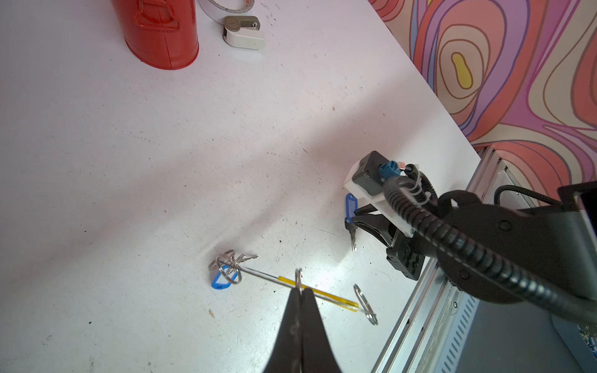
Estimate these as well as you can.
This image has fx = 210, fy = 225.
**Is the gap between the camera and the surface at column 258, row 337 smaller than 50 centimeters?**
yes

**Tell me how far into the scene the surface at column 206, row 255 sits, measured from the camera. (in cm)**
25.7 centimeters

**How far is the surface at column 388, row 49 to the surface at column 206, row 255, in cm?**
57.8 centimeters

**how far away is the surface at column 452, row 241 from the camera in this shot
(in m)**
0.093 meters

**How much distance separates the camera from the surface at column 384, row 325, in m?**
0.324 meters

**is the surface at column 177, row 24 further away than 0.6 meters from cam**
no

